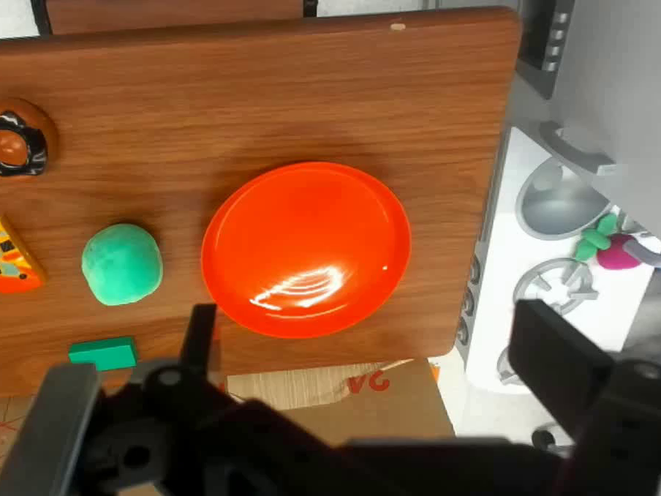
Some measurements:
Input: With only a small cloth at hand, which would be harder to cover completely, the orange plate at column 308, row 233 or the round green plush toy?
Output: the orange plate
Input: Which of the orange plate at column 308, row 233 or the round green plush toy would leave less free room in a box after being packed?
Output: the orange plate
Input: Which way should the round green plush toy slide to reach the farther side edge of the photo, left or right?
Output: right
